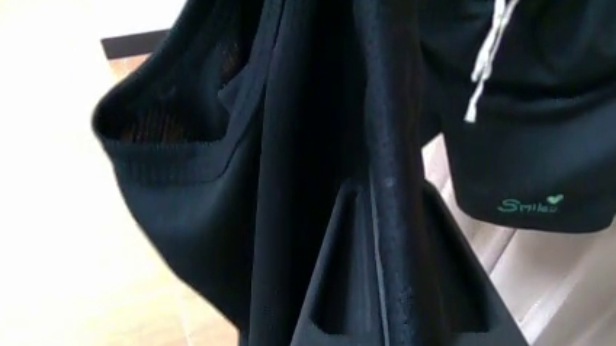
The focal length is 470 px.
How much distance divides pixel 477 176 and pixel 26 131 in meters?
1.428

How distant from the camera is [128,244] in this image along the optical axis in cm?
127.9

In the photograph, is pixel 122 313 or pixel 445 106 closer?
pixel 445 106

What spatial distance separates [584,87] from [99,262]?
3.831 ft

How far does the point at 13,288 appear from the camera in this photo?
1.182m

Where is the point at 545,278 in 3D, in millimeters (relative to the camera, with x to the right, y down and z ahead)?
(541, 240, 1004)

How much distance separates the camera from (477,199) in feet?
2.174

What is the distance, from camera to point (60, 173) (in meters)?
1.430

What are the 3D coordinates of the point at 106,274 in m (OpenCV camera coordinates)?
(-0.512, 0.260, 1.220)

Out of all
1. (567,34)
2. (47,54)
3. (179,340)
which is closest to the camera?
(567,34)

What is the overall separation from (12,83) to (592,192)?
5.853ft

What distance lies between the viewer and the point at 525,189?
0.603 meters

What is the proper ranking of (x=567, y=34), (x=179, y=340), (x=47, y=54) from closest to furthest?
(x=567, y=34) < (x=179, y=340) < (x=47, y=54)

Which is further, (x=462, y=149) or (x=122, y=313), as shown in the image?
(x=122, y=313)

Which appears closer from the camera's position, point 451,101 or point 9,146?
point 451,101

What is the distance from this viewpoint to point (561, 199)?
1.913ft

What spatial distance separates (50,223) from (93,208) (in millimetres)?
112

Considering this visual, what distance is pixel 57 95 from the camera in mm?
1654

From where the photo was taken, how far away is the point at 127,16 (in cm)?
177.7

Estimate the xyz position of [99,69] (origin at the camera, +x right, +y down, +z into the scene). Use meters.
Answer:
(-0.737, -0.365, 1.754)

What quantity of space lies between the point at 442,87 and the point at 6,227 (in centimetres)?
122.4

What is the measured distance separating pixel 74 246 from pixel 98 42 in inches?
35.96

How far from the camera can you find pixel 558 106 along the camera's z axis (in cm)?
53.5
